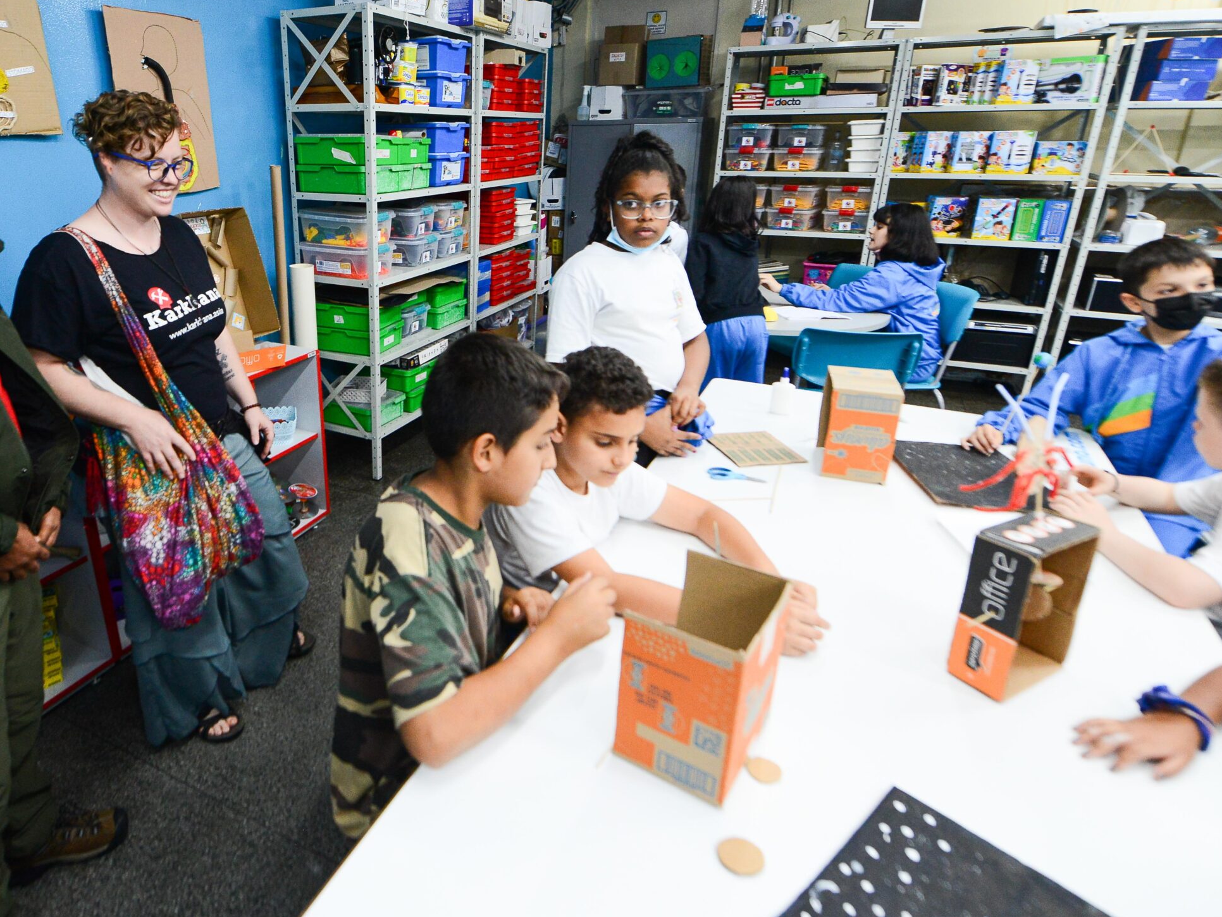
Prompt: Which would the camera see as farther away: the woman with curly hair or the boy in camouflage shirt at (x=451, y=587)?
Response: Farther: the woman with curly hair

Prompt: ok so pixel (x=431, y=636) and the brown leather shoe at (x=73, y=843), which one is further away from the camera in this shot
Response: The brown leather shoe at (x=73, y=843) sits farther back.

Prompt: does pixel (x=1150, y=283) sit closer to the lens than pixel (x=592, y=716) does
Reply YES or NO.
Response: NO

